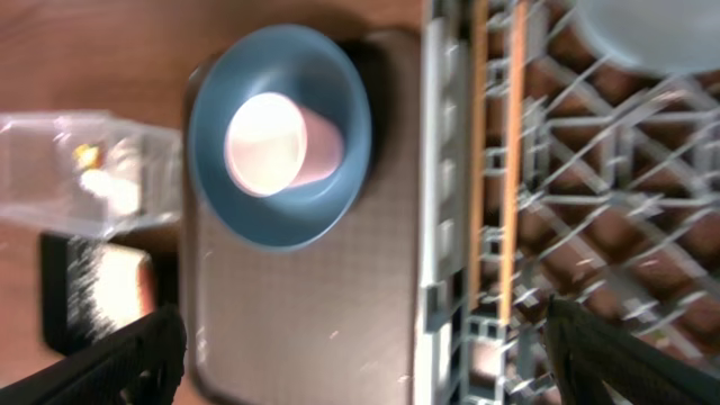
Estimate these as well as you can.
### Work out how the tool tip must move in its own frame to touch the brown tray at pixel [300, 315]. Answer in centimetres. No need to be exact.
Move 6 centimeters to the left, 20 centimeters down and 23 centimeters forward.

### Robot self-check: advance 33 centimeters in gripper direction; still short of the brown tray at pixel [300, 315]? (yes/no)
No

